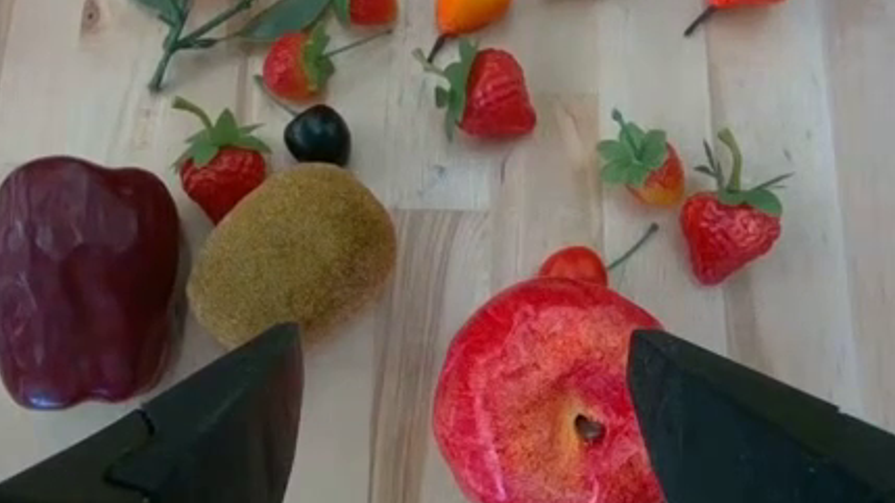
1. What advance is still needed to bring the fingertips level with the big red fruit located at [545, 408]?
6.0 cm
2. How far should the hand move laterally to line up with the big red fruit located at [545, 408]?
2.7 cm to the right
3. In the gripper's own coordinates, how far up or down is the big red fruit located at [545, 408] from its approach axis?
5.1 cm down
